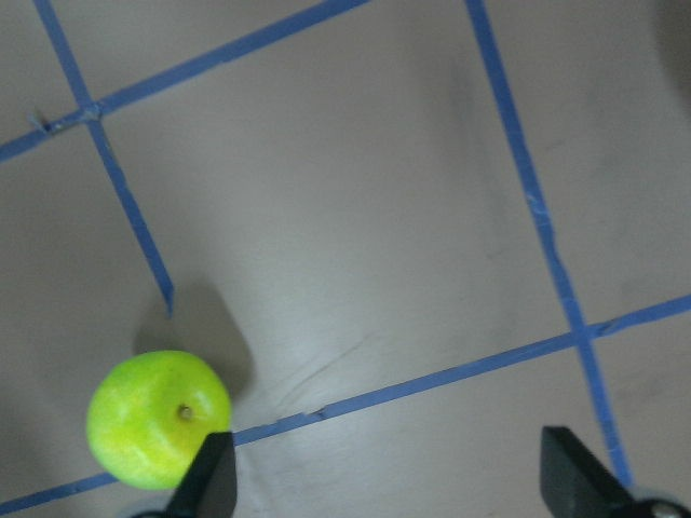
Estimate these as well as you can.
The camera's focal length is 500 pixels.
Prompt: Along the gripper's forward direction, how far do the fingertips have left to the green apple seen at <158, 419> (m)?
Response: Around 0.120 m forward.

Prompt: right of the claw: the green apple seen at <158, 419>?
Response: nope

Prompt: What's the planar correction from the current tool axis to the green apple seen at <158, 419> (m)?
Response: You'd move 0.120 m left and 0.047 m down.

